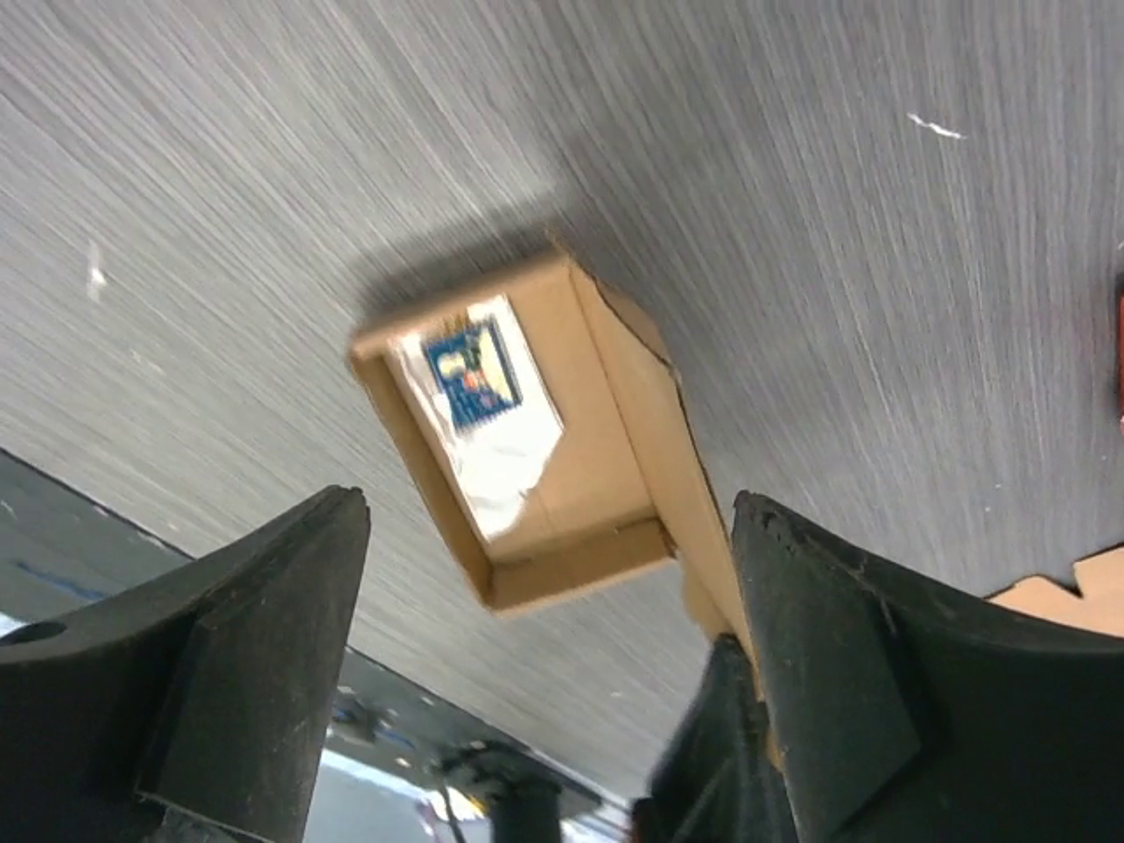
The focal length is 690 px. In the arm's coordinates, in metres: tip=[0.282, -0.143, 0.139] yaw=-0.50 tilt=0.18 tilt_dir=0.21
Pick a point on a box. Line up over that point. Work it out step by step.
Box: at (622, 501)
Going straight down, the gripper lands at: (499, 228)
Offset right in the picture: about 0.048 m
Offset up in the picture: about -0.125 m
Picture right, in the arm's axes = (cos(yaw), sin(yaw)) = (cos(-0.50), sin(-0.50)) = (0.878, -0.479)
Picture up, in the arm's axes = (-sin(yaw), cos(yaw)) = (0.479, 0.878)
Move = offset right * picture right + offset up * picture up = 0.048 * (0.878, -0.479) + (-0.125) * (0.479, 0.878) = (-0.018, -0.133) m
Target = tip + move = (0.282, -0.143) + (-0.018, -0.133) = (0.264, -0.276) m
Length of the move = sqrt((-0.018)^2 + (-0.133)^2) = 0.134 m
Lined up already (within 0.02 m)? 0.134 >= 0.02, so no
